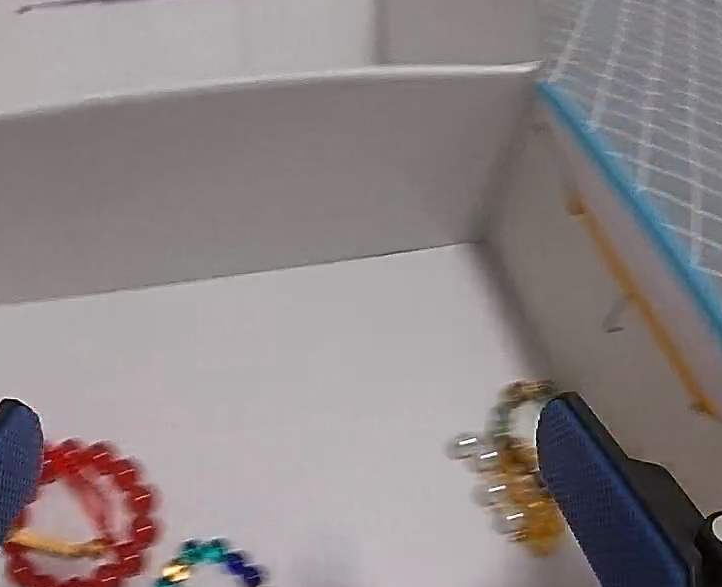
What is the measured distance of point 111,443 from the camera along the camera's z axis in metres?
0.261

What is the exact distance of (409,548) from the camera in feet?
0.825

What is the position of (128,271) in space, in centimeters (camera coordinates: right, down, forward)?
(-12.0, -1.0, 30.4)

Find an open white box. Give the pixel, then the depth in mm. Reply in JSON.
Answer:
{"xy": [191, 192], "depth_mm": 277}

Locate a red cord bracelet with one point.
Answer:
[83,523]

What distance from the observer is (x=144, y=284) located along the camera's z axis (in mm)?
315

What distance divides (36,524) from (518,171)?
0.294 metres

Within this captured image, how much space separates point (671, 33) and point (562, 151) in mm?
582

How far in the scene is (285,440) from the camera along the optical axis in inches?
10.89

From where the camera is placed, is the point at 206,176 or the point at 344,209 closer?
the point at 206,176

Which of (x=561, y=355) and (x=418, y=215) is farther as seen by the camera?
(x=418, y=215)

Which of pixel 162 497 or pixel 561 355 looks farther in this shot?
pixel 561 355

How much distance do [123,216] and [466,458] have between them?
0.199 metres

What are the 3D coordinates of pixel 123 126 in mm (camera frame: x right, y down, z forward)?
(-99, -70, 238)

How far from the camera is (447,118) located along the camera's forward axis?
28.8 cm

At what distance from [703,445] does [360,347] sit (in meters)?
0.174

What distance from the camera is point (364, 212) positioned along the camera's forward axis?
0.322 m

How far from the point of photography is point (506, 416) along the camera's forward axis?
29.2cm

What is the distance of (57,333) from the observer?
291 millimetres
